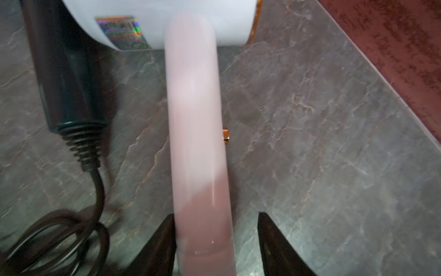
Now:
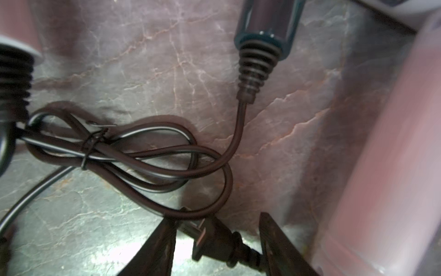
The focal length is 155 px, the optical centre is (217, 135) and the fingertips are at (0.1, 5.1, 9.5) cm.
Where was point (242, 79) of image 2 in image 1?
[80, 156]
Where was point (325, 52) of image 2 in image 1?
[150, 91]
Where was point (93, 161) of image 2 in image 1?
out of view
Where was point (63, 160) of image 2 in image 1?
out of view
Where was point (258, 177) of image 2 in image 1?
[146, 215]
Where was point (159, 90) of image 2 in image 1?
[31, 200]
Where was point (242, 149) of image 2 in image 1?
[122, 201]
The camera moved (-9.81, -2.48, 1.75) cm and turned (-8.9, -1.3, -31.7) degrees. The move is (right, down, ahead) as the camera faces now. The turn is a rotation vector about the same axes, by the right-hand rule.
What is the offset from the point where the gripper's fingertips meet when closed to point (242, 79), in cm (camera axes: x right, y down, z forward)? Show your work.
Match in image 1: (80, 156)
Lens distortion: small
Corrected for the turn = (80, 156) rotated by (8.9, 1.3, 31.7) degrees = (98, 58)
Parallax in x = 98 − 242 = -144 px
Pixels from centre = 98 − 217 = -119 px
Depth = (focal length × move right − pixels from centre × move ahead) ÷ parallax = (155 × (-9.81) − (-119) × 1.75) ÷ (-144) = (-1520.55 − (-208.25)) ÷ (-144) = -1312.3 ÷ (-144) = 9.1 cm
Right of the camera ≈ 1.5 cm
Down from the camera ≈ -3.0 cm
Offset = (right, down, depth) − fingertips = (1.5, -3.0, 9.1) − (0.1, 5.1, 9.5) = (1.4, -8.1, -0.4) cm
Would closing now pinch that exact spot? no
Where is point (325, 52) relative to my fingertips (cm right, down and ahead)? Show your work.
Match in image 1: (150, 91)
Lens distortion: small
Corrected for the turn = (150, 91) rotated by (8.9, 1.3, 31.7) degrees = (191, 35)
Parallax in x = 191 − 325 = -134 px
Pixels from centre = 191 − 217 = -26 px
Depth = (focal length × move right − pixels from centre × move ahead) ÷ parallax = (155 × (-9.81) − (-26) × 1.75) ÷ (-134) = (-1520.55 − (-45.5)) ÷ (-134) = -1475.05 ÷ (-134) = 11.0 cm
Right of the camera ≈ 7.7 cm
Down from the camera ≈ -5.5 cm
Offset = (right, down, depth) − fingertips = (7.7, -5.5, 11.0) − (0.1, 5.1, 9.5) = (7.6, -10.6, 1.5) cm
Would closing now pinch that exact spot? no
